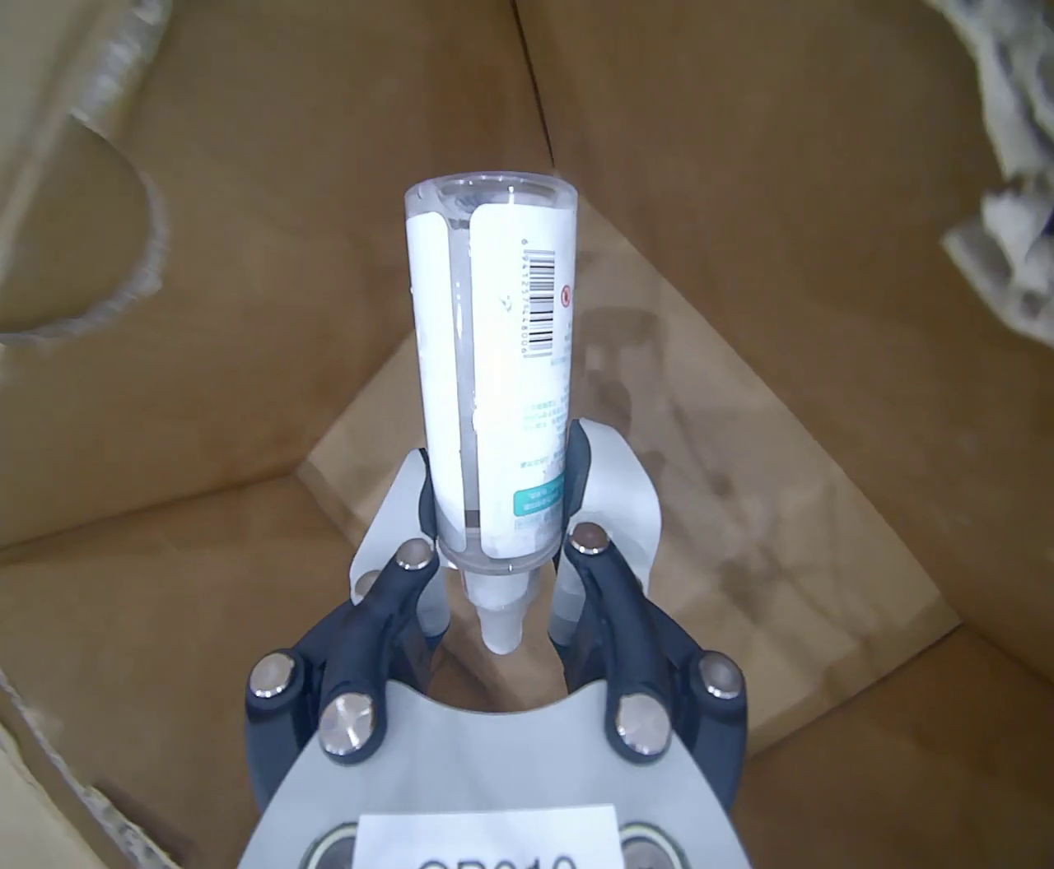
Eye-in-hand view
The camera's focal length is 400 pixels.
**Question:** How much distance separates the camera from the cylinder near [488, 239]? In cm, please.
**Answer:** 7.7 cm

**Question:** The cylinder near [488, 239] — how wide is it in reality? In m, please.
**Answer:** 0.035 m

